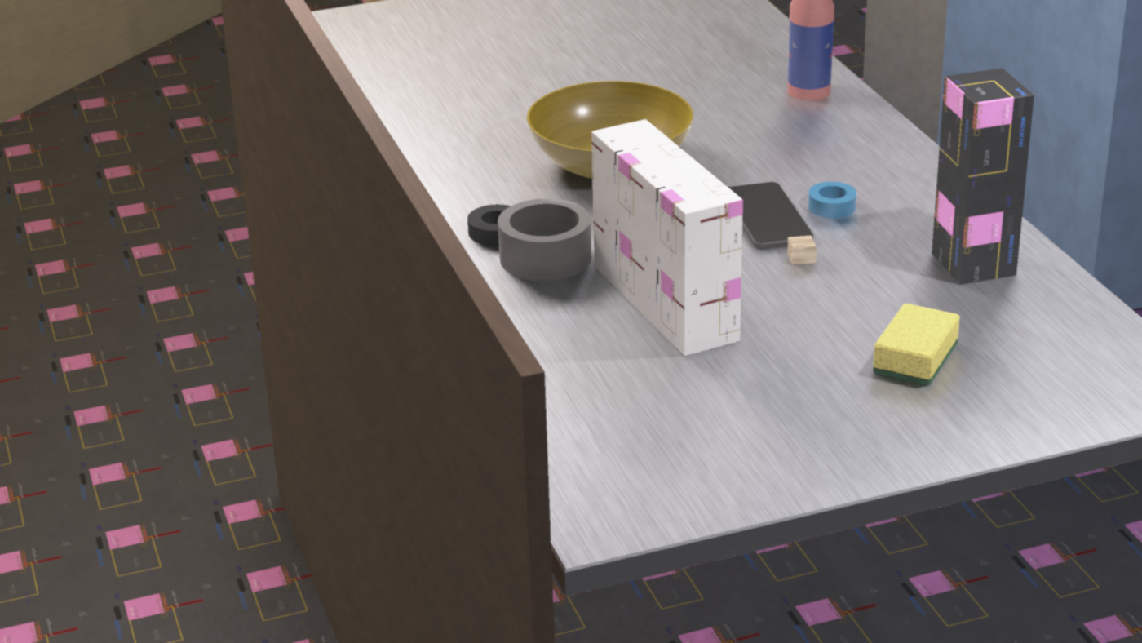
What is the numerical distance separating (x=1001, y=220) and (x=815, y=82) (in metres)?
0.489

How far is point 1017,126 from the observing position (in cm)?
211.2

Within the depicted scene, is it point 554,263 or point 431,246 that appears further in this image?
point 554,263

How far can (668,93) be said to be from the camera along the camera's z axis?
2483mm

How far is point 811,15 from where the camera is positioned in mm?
2544

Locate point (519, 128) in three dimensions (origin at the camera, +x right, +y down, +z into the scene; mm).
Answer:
(-64, -239, 2552)

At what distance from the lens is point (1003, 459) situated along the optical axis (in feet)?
6.267

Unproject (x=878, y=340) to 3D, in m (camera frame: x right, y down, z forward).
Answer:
(0.304, 0.019, 2.034)

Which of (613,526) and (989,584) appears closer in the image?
(613,526)

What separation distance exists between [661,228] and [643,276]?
0.086 meters

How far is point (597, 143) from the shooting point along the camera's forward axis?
7.069ft

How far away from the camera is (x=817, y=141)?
8.199 feet

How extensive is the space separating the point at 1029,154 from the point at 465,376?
216.3 centimetres

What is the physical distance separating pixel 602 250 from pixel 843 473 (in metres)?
0.440

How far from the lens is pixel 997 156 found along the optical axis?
2123mm

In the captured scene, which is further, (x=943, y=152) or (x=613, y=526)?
(x=943, y=152)

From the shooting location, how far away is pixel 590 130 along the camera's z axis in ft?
8.228
